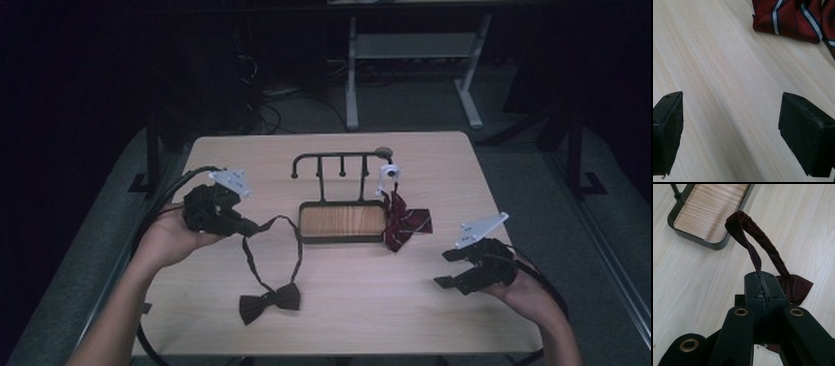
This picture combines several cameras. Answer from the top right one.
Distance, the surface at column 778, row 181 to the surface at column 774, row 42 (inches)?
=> 5.1 inches
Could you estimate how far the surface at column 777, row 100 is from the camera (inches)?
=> 6.7 inches
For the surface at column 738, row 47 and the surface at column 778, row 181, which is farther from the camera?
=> The surface at column 738, row 47
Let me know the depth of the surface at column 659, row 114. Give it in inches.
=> 2.8 inches
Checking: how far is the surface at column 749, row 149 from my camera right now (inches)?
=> 6.0 inches
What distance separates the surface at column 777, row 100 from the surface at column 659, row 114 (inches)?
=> 4.7 inches
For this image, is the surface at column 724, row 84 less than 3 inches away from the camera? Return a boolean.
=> False
